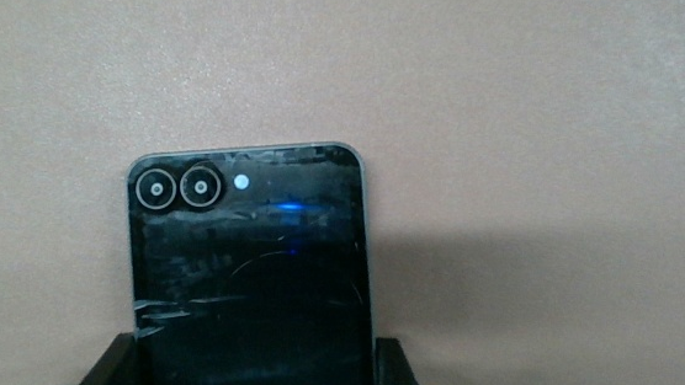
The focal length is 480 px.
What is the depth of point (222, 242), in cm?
14.4
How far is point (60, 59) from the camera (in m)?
0.16
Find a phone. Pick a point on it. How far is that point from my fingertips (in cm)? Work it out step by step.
Where the fingertips would meet: at (262, 356), depth ≈ 16.4 cm
Phone: at (254, 322), depth ≈ 14.3 cm
Ahead = object depth - fingertip depth = 14.3 - 16.4 = -2.1 cm
Right of the fingertips ≈ -0.1 cm
Down from the fingertips ≈ -1.8 cm
Total distance = sqrt(ahead^2 + right^2 + down^2) = sqrt((-2.1)^2 + (-0.1)^2 + (-1.8)^2) = 2.8 cm
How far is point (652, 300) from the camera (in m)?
0.15
